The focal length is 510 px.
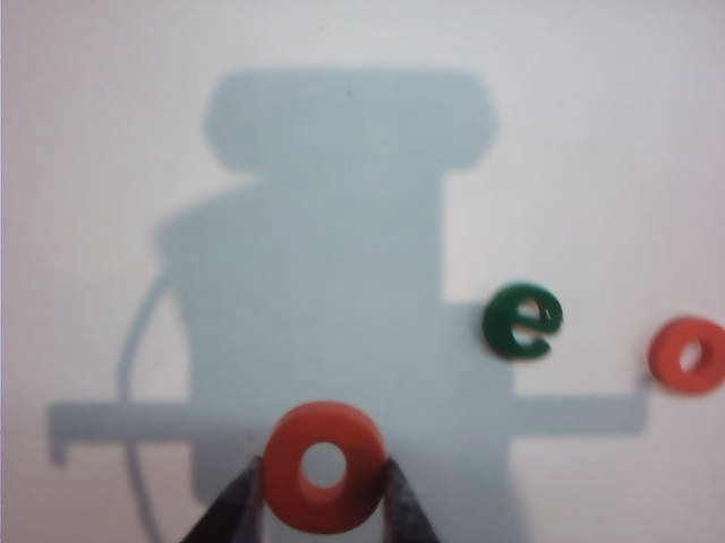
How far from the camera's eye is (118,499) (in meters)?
0.161

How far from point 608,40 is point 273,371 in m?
0.142

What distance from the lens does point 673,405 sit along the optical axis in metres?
0.165

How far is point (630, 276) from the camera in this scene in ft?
0.527

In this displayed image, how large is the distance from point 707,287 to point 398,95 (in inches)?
4.46

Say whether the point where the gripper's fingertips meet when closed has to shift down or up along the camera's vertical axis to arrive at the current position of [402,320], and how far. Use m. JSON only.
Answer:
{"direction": "up", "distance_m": 0.021}

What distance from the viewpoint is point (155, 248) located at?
0.155 meters

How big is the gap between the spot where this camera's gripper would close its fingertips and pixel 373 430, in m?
0.012

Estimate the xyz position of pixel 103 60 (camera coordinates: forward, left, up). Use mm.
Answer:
(150, 77, 61)

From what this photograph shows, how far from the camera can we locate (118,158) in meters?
0.152

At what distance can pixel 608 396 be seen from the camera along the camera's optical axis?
164 mm

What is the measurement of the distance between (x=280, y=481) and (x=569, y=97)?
5.24 inches

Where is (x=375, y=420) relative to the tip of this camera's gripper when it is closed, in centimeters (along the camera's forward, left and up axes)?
(6.6, -1.1, -1.0)

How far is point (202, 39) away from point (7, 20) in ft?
0.186

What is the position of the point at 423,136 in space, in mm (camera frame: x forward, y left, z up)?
(155, -16, 40)

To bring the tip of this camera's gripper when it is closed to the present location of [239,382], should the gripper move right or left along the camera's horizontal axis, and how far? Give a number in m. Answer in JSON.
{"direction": "left", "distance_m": 0.031}

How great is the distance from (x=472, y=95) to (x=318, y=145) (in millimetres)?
48

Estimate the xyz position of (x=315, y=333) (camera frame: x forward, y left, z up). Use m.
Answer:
(0.159, 0.017, -0.020)

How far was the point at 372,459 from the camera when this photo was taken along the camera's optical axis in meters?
0.094

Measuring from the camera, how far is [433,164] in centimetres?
15.6

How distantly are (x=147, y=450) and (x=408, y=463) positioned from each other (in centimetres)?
8.1

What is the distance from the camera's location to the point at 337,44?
0.497ft
